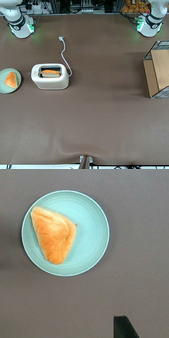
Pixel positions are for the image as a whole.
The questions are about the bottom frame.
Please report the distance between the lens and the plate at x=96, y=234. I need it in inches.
23.9 in.
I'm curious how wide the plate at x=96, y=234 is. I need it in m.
0.202 m.
